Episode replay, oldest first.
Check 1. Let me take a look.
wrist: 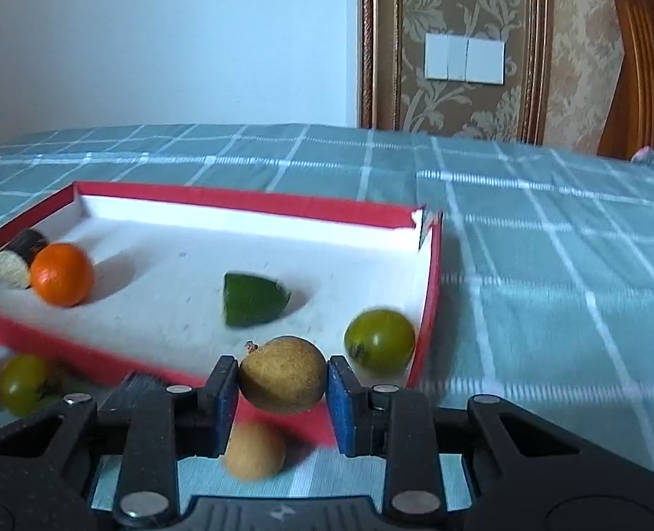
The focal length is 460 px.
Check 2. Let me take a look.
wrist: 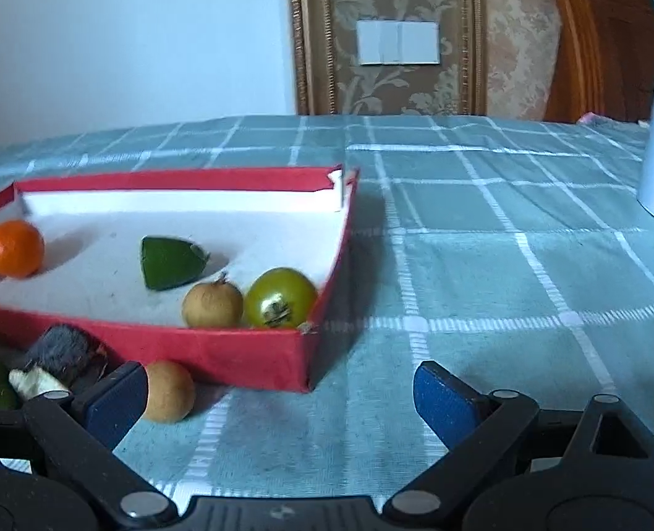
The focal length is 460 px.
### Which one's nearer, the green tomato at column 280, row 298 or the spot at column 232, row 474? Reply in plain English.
Should be the spot at column 232, row 474.

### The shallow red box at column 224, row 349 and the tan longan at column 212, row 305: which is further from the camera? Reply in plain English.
The tan longan is farther.

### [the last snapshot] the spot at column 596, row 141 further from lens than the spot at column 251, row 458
yes

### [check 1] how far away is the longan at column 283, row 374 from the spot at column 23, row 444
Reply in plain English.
Estimated: 7.8 cm.

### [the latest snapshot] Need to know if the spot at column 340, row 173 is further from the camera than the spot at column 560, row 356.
yes

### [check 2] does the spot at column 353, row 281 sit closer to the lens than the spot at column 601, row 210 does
yes

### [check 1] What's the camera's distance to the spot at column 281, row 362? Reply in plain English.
Roughly 13.4 cm from the viewpoint.

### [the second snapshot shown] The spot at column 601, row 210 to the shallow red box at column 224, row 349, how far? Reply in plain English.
Roughly 34.1 cm in a straight line.

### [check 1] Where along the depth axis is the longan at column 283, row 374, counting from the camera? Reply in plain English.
Looks like 13.2 cm.

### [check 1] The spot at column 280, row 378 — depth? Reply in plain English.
Depth: 13.1 cm.

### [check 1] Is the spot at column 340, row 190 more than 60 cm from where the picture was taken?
no

